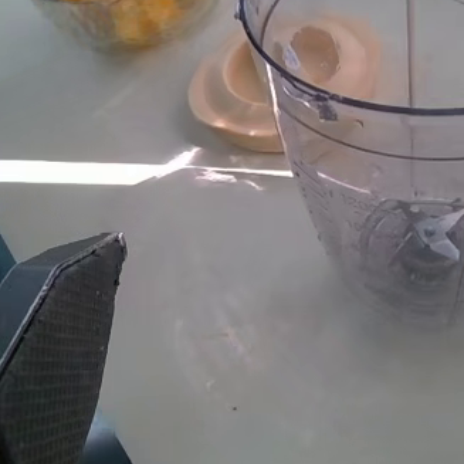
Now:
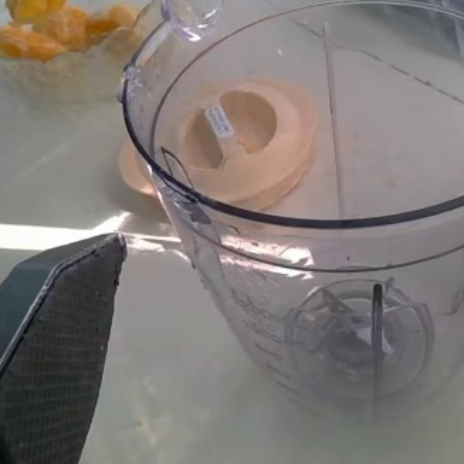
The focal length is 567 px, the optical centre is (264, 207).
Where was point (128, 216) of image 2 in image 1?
[198, 151]
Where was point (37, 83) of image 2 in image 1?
[102, 26]
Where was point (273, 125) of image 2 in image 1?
[336, 59]
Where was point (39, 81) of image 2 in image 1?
[104, 24]
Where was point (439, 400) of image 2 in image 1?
out of view
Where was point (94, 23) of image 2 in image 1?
out of view
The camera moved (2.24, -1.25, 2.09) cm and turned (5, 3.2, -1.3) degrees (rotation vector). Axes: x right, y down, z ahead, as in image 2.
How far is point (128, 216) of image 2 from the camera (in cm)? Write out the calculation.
In image 1: (198, 151)
Lens distortion: small
Corrected for the turn = (198, 151) rotated by (-5, -3.2, 1.3) degrees = (167, 199)
Parallax in x = 167 - 128 = 39 px
Pixels from centre = 167 - 264 = -97 px
Depth = (focal length × move right - pixels from centre × move ahead) / parallax = (567 × 2.24 - (-97) × 2.09) / 39 = (1270.08 - (-202.73)) / 39 = 1472.81 / 39 = 37.8 cm
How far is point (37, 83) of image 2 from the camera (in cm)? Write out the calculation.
In image 1: (102, 26)
Lens distortion: small
Corrected for the turn = (102, 26) rotated by (-5, -3.2, 1.3) degrees = (75, 73)
Parallax in x = 75 - 37 = 38 px
Pixels from centre = 75 - 264 = -189 px
Depth = (focal length × move right - pixels from centre × move ahead) / parallax = (567 × 2.24 - (-189) × 2.09) / 38 = (1270.08 - (-395.01)) / 38 = 1665.09 / 38 = 43.8 cm
